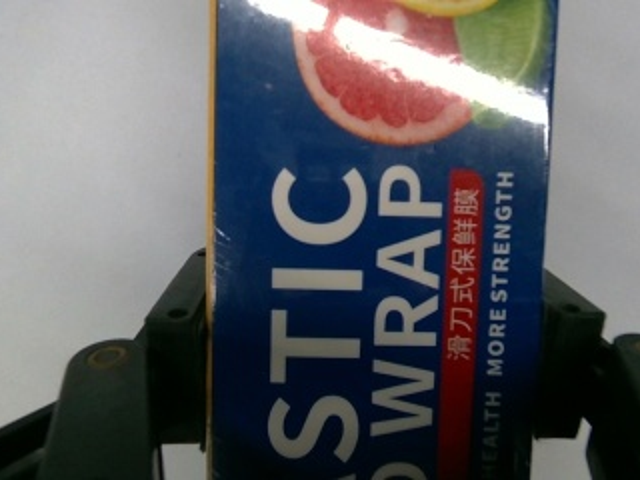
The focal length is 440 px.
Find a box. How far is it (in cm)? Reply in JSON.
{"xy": [381, 169], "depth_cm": 6.0}
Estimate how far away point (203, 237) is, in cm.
12.1
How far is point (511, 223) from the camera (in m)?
0.06
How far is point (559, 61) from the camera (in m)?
0.12
